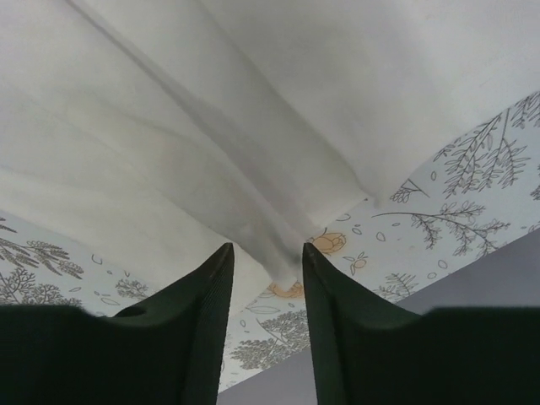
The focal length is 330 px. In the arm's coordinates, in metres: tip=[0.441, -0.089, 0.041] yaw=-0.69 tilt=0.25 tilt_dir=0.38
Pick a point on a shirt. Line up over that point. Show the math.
Shirt: at (169, 126)
Where the gripper would land: (263, 224)
Error right in the picture ≈ -0.036 m
Error up in the picture ≈ 0.052 m
Picture right, in the arm's axes = (cos(yaw), sin(yaw)) = (cos(-0.69), sin(-0.69)) = (0.771, -0.637)
Picture up, in the arm's axes = (-sin(yaw), cos(yaw)) = (0.637, 0.771)
Move = error right × picture right + error up × picture up = -0.036 × (0.771, -0.637) + 0.052 × (0.637, 0.771) = (0.005, 0.063) m
Goal = tip + move = (0.441, -0.089) + (0.005, 0.063) = (0.446, -0.026) m
Distance to move = √(0.005² + 0.063²) = 0.063 m
Lined up already (within 0.02 m)? 0.063 ≥ 0.02, so no
